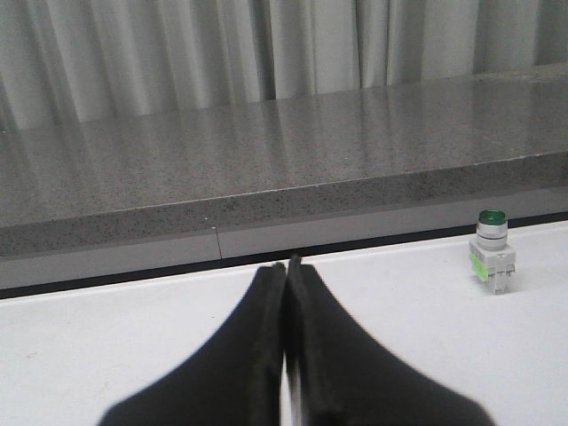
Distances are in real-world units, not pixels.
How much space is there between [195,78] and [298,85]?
253 mm

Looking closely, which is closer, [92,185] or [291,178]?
[291,178]

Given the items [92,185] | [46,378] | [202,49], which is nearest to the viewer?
[46,378]

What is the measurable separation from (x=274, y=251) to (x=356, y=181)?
0.138 meters

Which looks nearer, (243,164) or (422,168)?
(422,168)

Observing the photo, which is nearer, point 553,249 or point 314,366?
point 314,366

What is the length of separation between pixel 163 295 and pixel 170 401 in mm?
474

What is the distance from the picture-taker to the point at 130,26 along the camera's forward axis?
0.985m

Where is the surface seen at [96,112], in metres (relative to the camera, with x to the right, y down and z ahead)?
(-0.462, -0.199, 1.075)

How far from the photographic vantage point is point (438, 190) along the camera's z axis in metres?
0.518

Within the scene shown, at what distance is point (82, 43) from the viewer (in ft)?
3.329

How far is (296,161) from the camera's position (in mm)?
604

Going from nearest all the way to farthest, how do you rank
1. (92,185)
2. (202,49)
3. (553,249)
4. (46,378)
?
1. (46,378)
2. (553,249)
3. (92,185)
4. (202,49)

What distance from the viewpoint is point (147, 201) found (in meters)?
0.528

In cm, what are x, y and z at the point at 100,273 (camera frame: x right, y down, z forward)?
(-22.9, 10.0, 54.4)

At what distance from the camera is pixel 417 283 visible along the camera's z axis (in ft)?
1.539

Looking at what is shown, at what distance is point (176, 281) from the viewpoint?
534 millimetres

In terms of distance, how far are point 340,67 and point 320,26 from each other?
105 millimetres

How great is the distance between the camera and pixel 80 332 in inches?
18.22

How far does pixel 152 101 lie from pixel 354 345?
42.27 inches

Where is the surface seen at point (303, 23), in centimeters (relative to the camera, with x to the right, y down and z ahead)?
(4.6, -40.3, 103.7)

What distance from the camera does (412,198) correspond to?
523mm

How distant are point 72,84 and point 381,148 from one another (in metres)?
0.786
